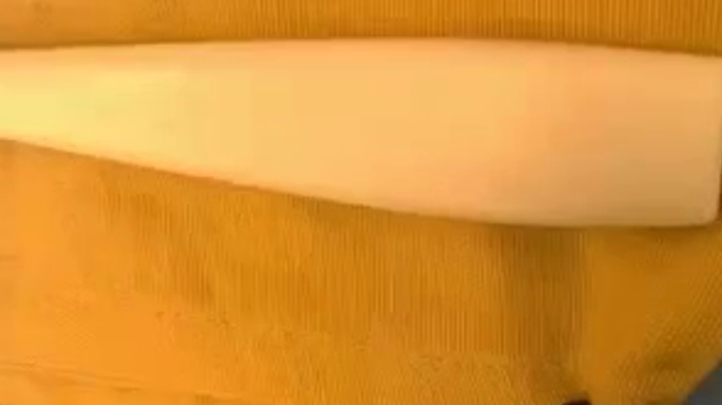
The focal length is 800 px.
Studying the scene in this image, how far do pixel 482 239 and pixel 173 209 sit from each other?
4.6cm

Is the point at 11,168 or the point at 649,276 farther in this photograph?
the point at 11,168

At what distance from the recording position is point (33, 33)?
0.123m

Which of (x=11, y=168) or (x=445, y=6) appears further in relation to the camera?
(x=11, y=168)

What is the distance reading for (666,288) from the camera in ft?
0.299

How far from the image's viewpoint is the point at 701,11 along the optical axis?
0.082 m

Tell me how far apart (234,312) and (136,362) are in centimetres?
2.3

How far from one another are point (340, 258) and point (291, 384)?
23 mm

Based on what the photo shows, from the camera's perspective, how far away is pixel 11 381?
0.147 metres

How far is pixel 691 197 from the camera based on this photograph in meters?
0.085

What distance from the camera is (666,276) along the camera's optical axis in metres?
0.091

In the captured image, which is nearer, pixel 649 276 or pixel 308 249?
pixel 649 276

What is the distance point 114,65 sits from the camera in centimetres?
11.4

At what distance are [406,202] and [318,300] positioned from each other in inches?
0.92

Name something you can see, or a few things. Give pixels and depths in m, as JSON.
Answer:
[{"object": "pale handle", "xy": [320, 121], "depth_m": 0.102}]

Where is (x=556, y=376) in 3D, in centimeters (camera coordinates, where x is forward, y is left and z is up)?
(10.3, -2.6, -2.3)

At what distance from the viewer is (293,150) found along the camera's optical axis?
105mm

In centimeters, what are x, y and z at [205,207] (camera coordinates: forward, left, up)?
(11.9, 2.1, -0.1)
